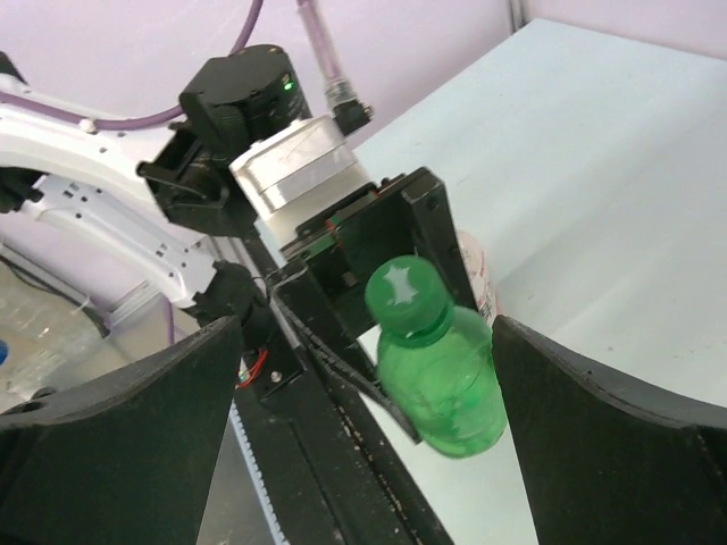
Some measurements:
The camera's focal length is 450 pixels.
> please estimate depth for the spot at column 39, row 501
6.1 centimetres.
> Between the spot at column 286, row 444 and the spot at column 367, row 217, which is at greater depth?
The spot at column 286, row 444.
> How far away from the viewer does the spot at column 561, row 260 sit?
54.5 centimetres.
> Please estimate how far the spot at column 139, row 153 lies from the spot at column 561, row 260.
46.8 centimetres.
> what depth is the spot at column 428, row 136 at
78.7 centimetres.
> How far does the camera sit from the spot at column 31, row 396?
69.3 centimetres.
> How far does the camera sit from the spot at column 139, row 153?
32.8 centimetres.
